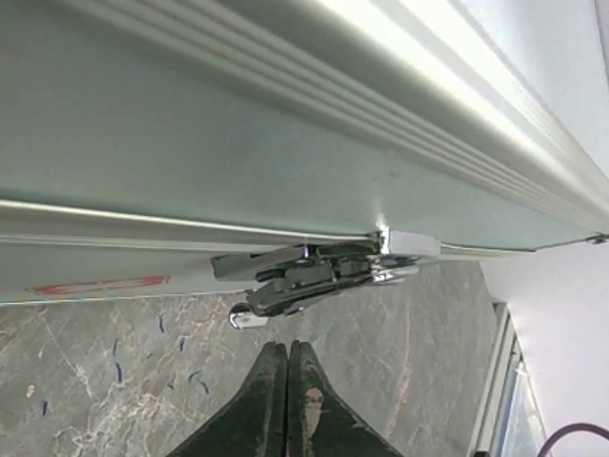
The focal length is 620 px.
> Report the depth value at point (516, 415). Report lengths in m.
About 0.635m
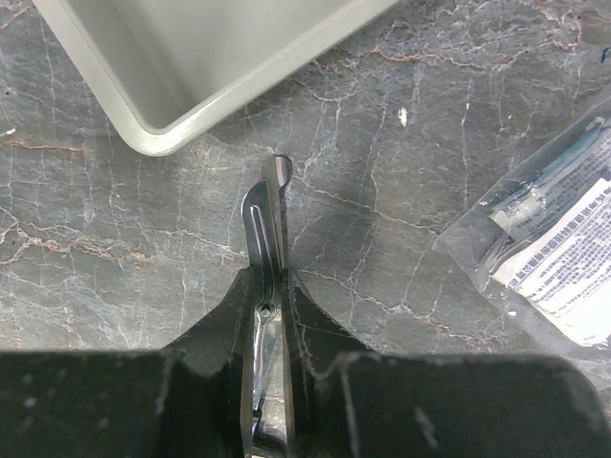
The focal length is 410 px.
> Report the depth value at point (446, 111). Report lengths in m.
About 0.138m
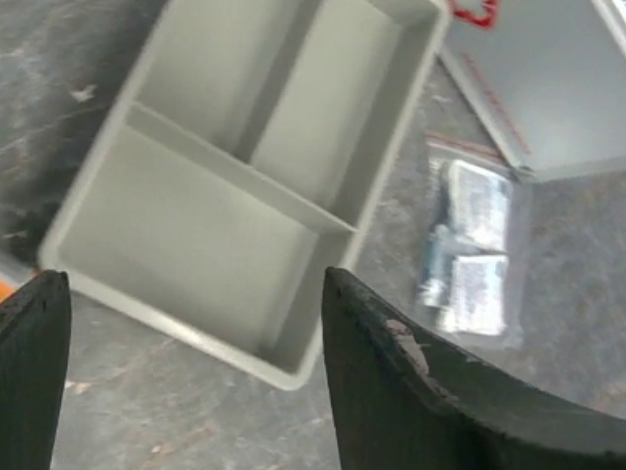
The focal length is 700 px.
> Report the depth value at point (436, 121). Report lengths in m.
About 0.441m
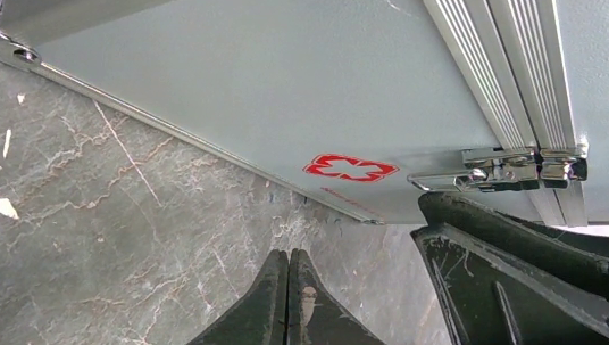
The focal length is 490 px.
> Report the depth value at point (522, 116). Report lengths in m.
About 0.138m
